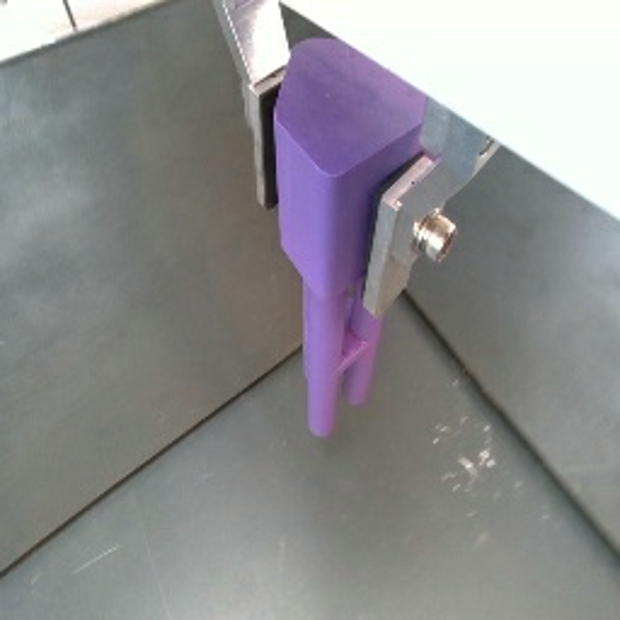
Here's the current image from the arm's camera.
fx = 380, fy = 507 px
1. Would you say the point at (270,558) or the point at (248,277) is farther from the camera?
the point at (248,277)
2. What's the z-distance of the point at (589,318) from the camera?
~25.2 centimeters
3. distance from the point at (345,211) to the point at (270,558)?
~19.0 centimeters
